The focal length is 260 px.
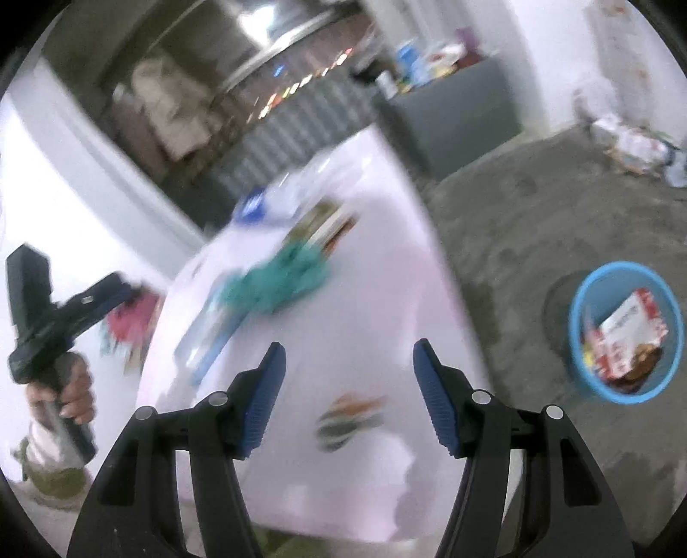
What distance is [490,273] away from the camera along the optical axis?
0.69m

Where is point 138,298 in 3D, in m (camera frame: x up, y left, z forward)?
(-0.079, 1.163, 1.099)

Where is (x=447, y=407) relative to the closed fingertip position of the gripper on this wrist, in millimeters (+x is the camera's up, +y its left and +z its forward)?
(-4, -30, -54)

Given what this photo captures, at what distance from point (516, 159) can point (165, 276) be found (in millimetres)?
1818

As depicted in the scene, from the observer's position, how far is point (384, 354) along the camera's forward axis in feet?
0.68

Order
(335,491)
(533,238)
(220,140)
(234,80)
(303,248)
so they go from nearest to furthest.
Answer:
(335,491)
(303,248)
(533,238)
(234,80)
(220,140)

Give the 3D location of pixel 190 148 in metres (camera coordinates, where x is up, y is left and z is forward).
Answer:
(0.993, 1.176, 1.483)

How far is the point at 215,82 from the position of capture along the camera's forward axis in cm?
158.9

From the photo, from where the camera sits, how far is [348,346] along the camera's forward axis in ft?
0.75

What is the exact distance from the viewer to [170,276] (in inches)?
48.37

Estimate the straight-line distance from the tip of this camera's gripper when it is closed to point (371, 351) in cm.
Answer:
8.8

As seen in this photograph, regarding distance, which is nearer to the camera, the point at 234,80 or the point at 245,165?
the point at 234,80

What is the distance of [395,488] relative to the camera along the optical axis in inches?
5.41

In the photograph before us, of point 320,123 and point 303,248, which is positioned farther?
point 320,123

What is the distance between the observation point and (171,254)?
4.198 feet

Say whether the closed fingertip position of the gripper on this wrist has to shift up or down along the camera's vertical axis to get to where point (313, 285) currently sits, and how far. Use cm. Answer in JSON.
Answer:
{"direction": "up", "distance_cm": 3.5}

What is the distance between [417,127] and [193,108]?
1.68 meters

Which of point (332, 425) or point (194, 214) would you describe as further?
point (194, 214)

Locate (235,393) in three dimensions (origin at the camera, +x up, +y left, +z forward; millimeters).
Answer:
(-37, 39, 78)

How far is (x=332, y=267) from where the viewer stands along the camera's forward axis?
30.3cm

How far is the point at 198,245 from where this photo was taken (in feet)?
4.75

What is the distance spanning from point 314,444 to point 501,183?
1.02 m

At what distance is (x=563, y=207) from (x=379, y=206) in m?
0.76

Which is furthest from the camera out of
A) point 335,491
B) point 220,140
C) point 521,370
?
point 220,140

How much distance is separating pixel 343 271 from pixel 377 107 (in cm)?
113.1

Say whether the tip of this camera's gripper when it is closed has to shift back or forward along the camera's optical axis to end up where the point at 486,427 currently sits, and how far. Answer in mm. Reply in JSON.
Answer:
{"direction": "back", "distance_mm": 69}

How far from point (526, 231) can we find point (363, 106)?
2016 millimetres
